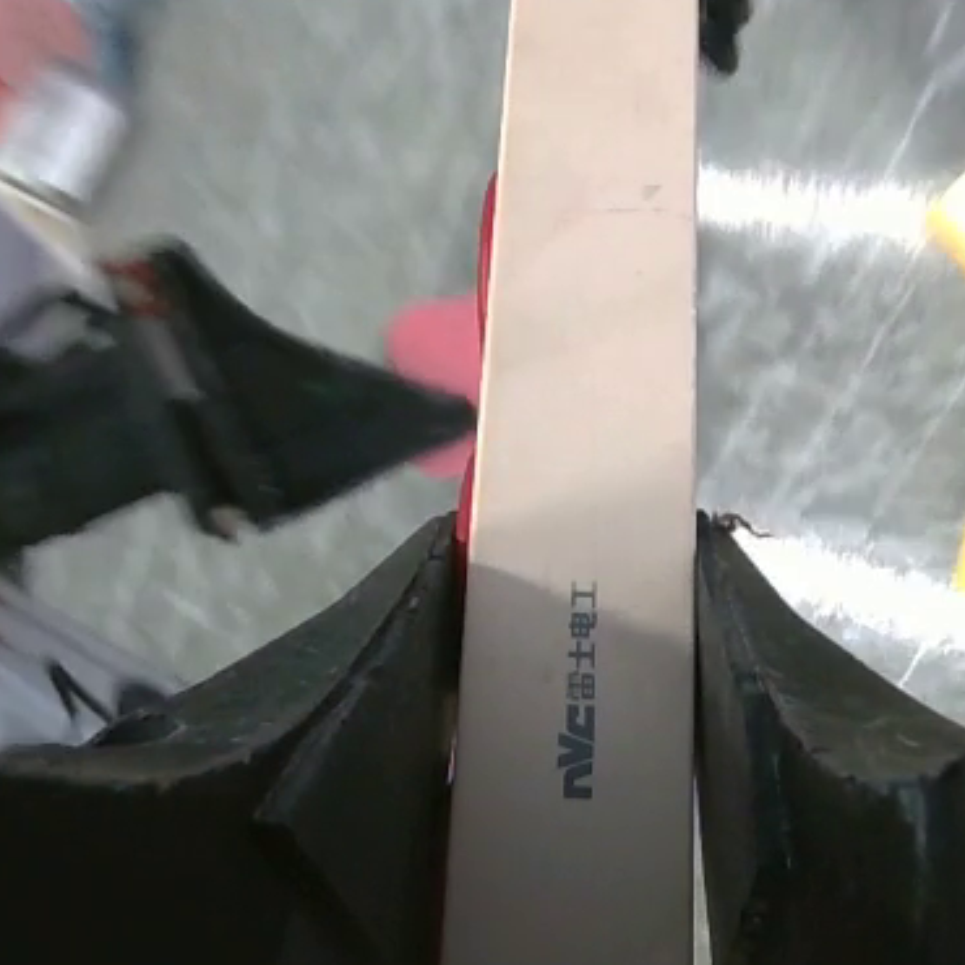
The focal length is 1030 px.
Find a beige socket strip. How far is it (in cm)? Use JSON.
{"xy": [567, 929], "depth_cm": 11.2}
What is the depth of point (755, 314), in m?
0.403
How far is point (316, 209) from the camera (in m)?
0.542
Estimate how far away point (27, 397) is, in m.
0.318
